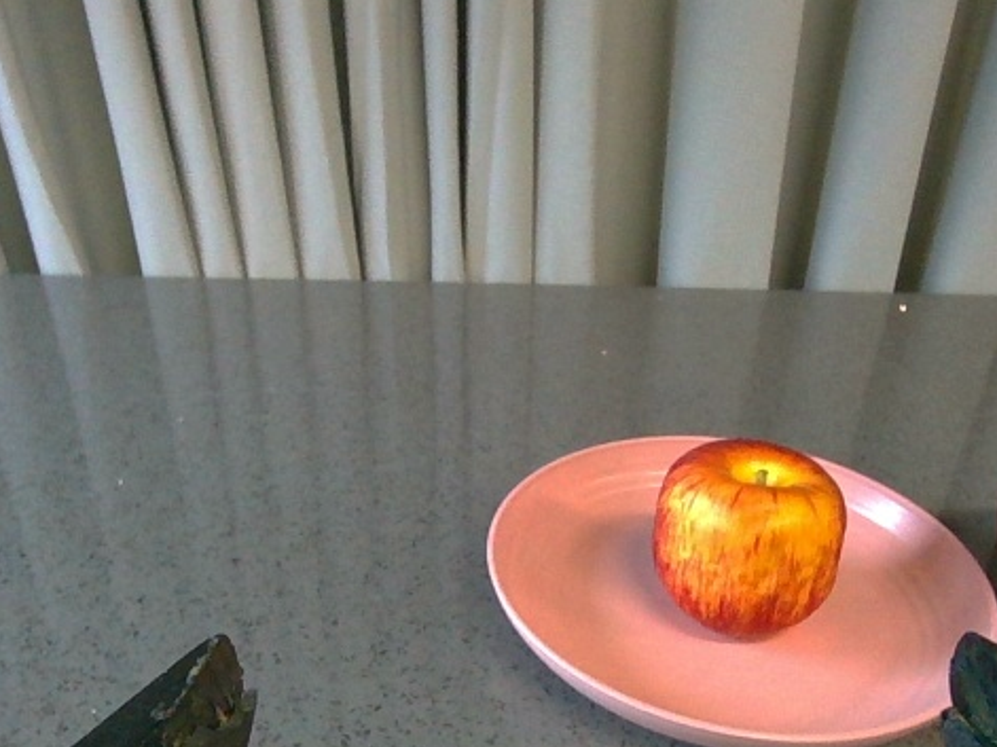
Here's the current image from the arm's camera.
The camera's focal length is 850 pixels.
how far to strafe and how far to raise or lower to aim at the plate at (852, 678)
0.118 metres right, then 0.150 metres down

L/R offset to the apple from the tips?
0.075 metres right

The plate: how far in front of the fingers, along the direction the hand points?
0.150 metres

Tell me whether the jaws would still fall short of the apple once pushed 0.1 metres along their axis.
yes

